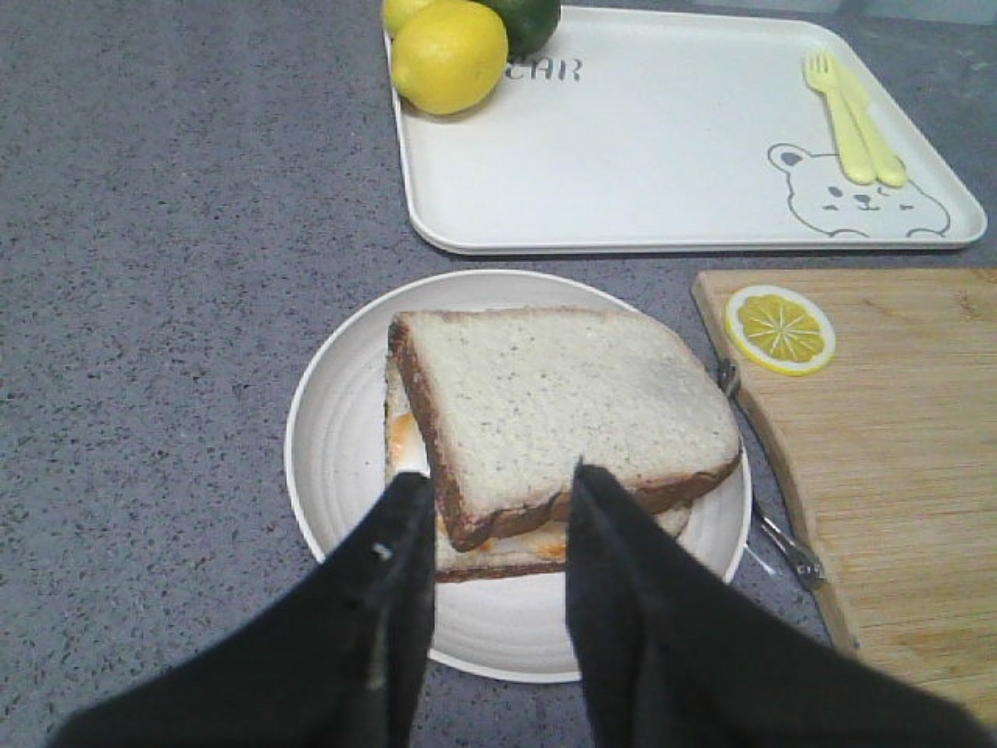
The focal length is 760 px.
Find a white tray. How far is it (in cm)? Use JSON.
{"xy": [655, 156], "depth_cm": 51.3}
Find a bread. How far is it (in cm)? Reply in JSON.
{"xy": [561, 405], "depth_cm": 31.2}
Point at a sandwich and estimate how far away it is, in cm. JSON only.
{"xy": [522, 546], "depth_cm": 30.2}
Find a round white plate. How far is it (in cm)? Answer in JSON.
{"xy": [335, 452], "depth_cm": 33.1}
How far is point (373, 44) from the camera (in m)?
0.550
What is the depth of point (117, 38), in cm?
51.2
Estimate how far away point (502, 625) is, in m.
0.300
